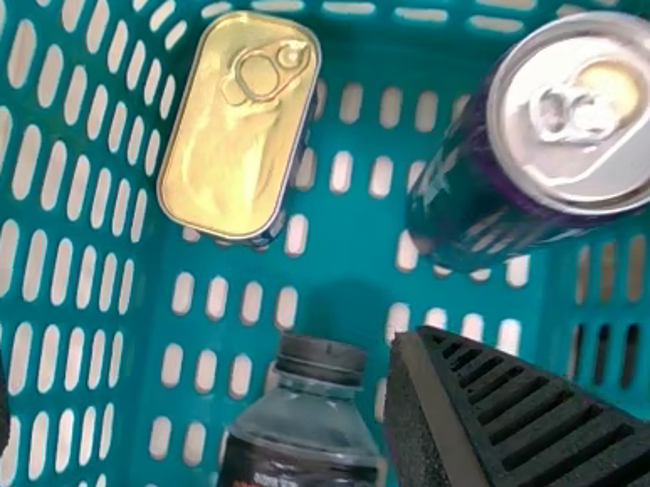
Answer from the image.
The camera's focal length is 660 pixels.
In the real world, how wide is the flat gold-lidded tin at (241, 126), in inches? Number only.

2.2

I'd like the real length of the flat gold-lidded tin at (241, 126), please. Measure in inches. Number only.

4.0

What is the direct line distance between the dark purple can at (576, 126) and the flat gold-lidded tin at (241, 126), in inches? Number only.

6.0

